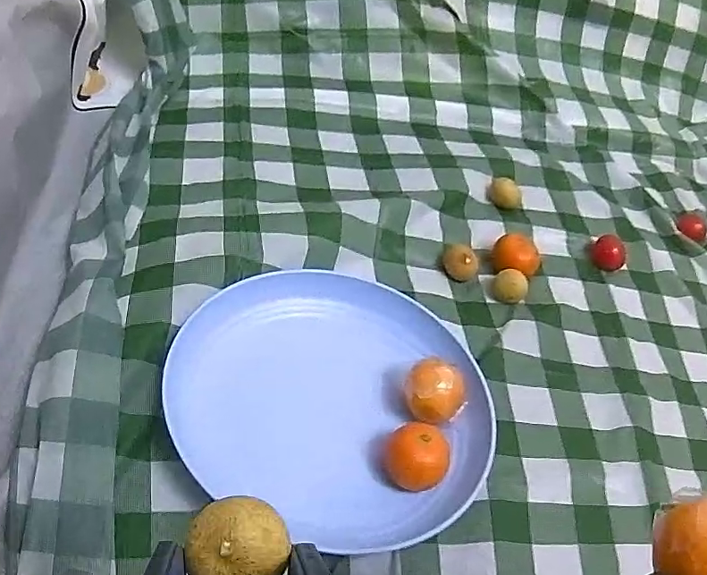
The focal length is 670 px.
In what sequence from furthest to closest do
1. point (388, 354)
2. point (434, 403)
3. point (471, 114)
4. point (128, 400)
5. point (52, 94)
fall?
point (471, 114) → point (52, 94) → point (388, 354) → point (434, 403) → point (128, 400)

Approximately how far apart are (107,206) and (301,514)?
0.26m

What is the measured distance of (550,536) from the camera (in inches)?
14.57

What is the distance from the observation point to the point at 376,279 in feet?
1.61

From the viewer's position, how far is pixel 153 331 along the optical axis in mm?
379

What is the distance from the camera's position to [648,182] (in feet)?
2.22

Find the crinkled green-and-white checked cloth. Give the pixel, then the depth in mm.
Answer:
(572, 69), 723 mm

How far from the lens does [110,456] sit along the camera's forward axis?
313 millimetres

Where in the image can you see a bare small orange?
[416, 457]

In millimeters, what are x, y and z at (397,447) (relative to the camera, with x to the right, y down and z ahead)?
(25, 88, 364)

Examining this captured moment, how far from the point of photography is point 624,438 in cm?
43.3

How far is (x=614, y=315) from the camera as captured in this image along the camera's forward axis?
522mm

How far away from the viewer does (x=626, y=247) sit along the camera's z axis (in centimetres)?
58.6

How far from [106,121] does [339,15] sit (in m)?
0.26

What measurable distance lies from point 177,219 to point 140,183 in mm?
53

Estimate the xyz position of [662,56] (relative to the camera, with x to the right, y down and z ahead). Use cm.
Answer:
(39.0, -29.6, 73.3)

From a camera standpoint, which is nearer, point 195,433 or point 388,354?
point 195,433

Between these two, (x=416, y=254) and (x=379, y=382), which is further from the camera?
(x=416, y=254)

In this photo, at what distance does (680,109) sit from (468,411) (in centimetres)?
59.6
